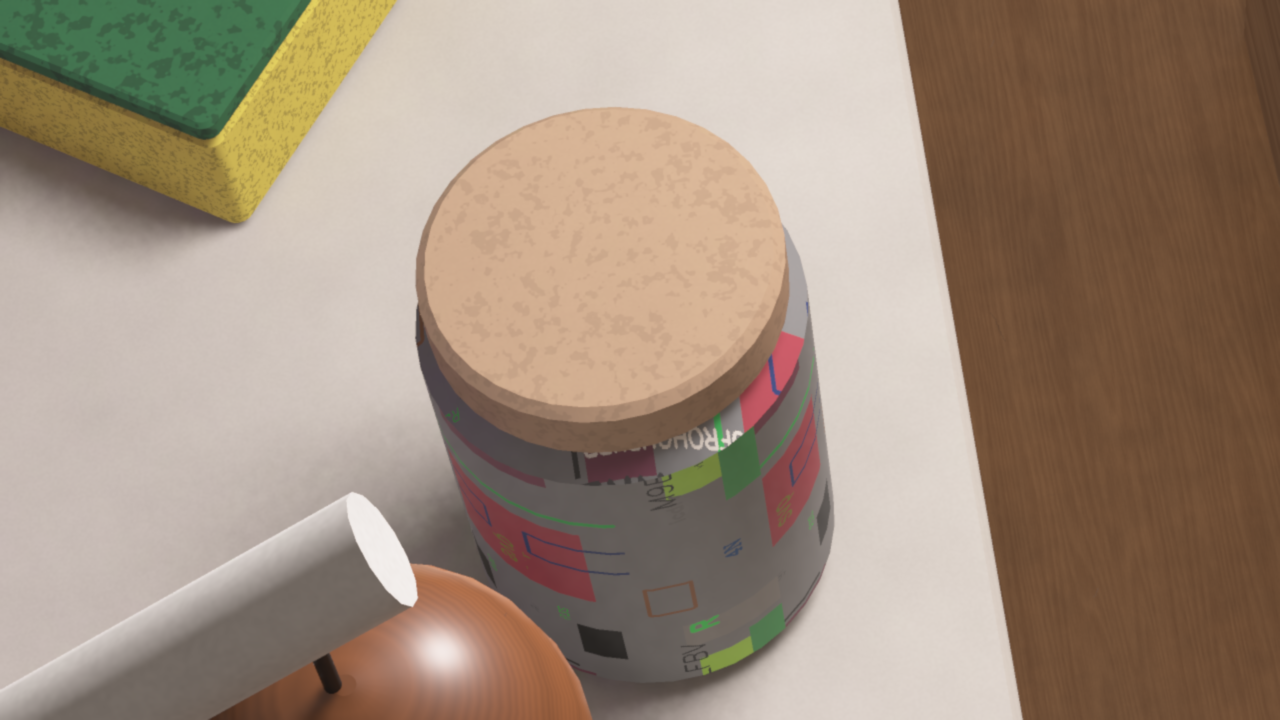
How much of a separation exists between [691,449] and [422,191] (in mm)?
165

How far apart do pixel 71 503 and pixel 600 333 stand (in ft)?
0.56

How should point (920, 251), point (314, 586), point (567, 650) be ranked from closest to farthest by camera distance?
point (314, 586) → point (567, 650) → point (920, 251)

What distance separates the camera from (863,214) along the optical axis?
763 mm

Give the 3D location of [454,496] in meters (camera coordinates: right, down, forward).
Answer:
(-0.039, 0.029, 0.738)

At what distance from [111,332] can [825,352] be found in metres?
0.16

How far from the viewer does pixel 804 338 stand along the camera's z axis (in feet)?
2.12

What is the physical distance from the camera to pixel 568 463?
63.4 centimetres

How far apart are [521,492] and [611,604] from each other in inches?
1.62

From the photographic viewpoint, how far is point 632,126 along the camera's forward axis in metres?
0.65

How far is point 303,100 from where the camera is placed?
78.0cm

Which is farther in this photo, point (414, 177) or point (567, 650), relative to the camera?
point (414, 177)

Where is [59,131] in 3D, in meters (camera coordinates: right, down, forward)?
(-0.130, -0.051, 0.784)

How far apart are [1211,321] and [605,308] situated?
49.05 inches

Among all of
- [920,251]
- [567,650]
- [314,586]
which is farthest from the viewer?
[920,251]

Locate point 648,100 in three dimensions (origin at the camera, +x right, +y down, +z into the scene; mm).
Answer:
(2, -58, 785)

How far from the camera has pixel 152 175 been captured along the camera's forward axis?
0.78m

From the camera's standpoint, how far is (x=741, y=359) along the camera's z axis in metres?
0.62

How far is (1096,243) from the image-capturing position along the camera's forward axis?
1870mm

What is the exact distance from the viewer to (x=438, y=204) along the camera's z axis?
64.6cm

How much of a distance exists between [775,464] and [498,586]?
0.08 metres

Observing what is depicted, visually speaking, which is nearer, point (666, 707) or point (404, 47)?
point (666, 707)

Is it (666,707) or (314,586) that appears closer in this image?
(314,586)
